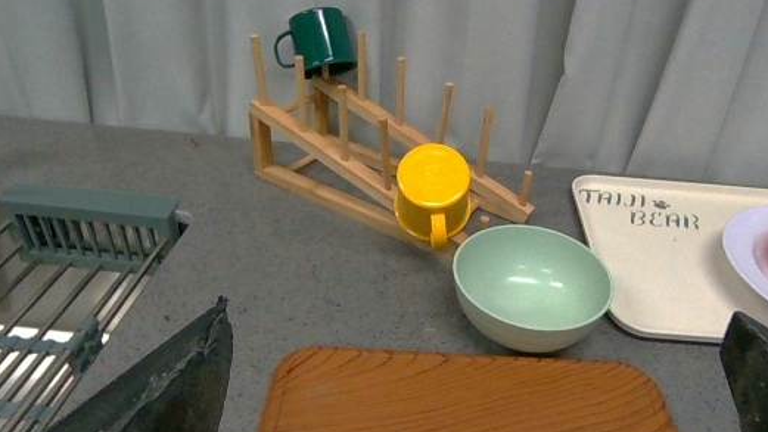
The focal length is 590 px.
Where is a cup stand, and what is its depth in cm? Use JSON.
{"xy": [364, 167], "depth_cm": 63.1}
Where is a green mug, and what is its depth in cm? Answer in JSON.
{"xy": [319, 31], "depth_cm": 67.6}
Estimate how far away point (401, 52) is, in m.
0.720
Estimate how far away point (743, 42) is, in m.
0.659
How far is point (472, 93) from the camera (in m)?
0.725
